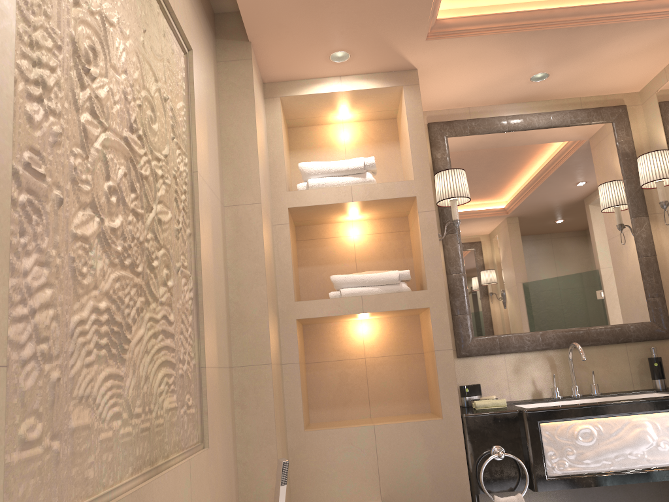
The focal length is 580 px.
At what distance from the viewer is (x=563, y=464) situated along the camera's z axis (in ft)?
8.03

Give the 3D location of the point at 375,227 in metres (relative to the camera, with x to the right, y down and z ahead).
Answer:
(0.22, -0.13, 3.08)

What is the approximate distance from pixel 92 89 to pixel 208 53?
121cm

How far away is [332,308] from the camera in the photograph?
262 cm

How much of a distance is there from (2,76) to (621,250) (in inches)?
121

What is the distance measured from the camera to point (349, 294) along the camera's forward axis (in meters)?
2.67

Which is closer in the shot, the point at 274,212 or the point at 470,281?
the point at 274,212

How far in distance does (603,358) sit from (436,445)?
1143 mm

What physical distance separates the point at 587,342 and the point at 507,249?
0.63 metres

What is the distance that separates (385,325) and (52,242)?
85.8 inches

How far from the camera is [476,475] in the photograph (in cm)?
247

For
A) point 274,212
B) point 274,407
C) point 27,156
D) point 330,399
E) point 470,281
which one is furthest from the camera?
point 470,281

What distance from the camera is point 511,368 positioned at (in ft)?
9.96

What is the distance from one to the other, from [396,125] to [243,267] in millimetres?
1364

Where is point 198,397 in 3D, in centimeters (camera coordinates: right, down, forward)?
(-41, 45, 177)

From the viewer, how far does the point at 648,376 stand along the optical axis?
301 centimetres

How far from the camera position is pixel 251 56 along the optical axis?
8.10 feet

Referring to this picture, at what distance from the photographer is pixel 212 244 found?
2047 millimetres

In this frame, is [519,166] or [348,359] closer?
[348,359]

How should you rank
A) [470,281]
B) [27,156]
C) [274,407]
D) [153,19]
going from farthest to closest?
[470,281]
[274,407]
[153,19]
[27,156]

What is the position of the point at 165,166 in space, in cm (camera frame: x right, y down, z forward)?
(-48, -24, 165)

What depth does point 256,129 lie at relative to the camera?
240cm
